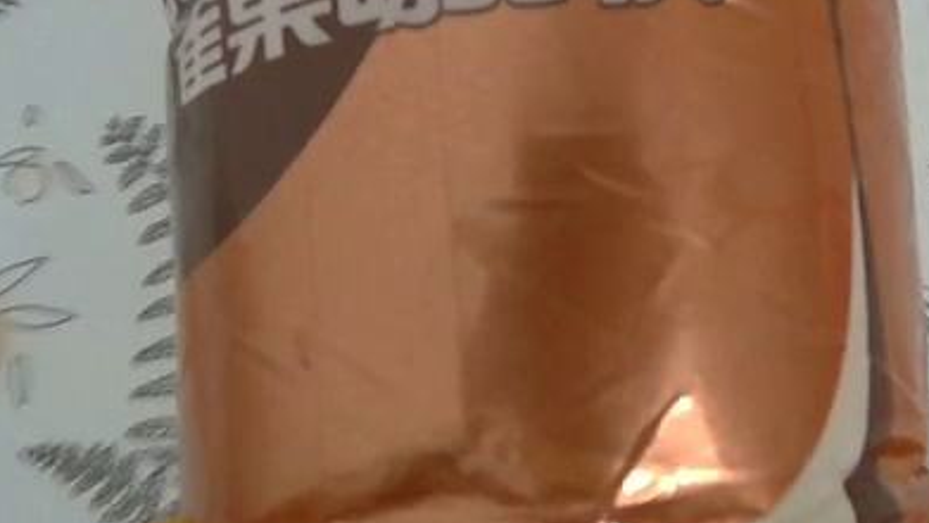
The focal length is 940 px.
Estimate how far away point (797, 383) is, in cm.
6.2
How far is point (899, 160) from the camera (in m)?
0.07
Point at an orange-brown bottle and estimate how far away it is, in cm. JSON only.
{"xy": [554, 405], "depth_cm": 5.8}
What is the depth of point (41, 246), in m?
0.13
